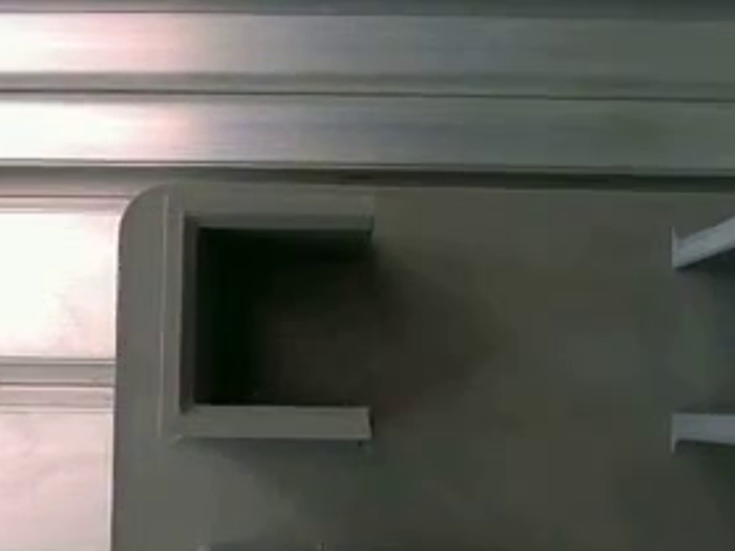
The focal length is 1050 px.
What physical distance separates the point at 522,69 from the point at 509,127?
1.2cm

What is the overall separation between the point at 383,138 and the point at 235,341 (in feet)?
0.17

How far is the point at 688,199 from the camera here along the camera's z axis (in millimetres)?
210

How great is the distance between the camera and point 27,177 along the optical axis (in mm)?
212

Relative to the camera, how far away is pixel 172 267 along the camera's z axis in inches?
6.42

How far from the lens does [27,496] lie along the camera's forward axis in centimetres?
20.2

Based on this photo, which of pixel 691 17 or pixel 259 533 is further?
pixel 691 17

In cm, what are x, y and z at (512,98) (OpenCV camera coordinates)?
(2.9, -3.5, 21.7)

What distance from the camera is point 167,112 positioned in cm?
21.2

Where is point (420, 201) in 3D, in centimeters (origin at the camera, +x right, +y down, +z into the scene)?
(1.0, -1.4, 20.7)

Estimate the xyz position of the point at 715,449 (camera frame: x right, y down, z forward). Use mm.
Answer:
(67, 34, 205)

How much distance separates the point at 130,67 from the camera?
0.21 metres

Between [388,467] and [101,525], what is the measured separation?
0.06 m

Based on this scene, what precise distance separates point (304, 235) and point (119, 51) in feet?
0.22

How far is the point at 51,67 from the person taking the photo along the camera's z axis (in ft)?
0.70

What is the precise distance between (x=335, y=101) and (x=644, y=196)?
6.3 cm

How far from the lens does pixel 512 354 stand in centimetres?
20.4

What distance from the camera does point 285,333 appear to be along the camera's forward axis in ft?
0.66
